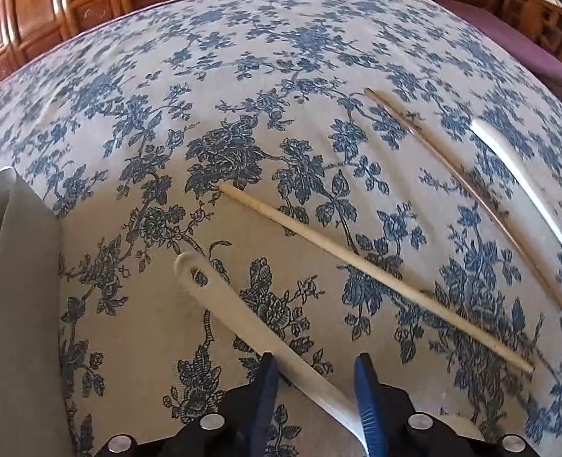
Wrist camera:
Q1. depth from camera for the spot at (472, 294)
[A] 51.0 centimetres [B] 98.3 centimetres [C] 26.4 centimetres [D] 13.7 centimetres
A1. [D]

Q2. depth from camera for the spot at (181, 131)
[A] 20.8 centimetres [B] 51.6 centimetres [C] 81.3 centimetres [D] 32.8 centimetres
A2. [A]

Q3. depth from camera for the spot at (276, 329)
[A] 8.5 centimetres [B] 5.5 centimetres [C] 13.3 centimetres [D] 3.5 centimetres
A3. [C]

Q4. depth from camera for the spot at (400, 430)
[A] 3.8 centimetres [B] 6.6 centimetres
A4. [B]

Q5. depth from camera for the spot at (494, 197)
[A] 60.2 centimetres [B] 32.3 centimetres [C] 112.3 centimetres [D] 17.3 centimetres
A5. [D]

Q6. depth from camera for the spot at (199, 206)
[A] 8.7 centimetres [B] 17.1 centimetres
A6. [B]

